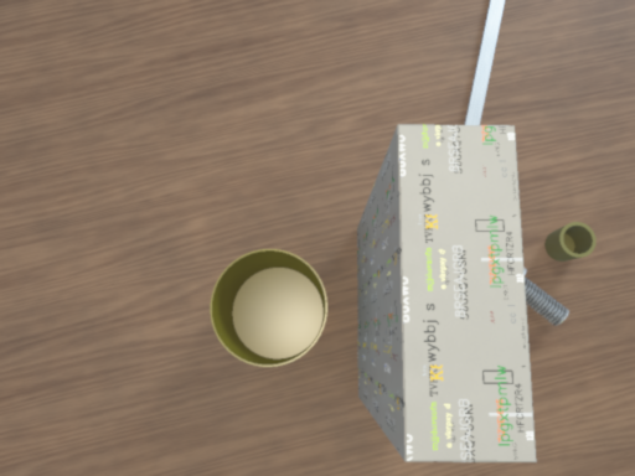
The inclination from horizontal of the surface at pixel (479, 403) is 0 deg.
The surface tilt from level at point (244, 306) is 0 deg.
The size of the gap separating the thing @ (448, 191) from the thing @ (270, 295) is 3.1 cm.
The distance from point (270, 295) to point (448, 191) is 27.4 cm.
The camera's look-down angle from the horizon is 80 deg.
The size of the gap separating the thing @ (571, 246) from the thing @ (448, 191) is 12.1 cm.
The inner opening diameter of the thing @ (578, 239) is 2.6 cm.
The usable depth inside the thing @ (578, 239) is 3.1 cm.
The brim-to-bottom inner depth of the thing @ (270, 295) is 9.9 cm.
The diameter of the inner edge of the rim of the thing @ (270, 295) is 8.5 cm.
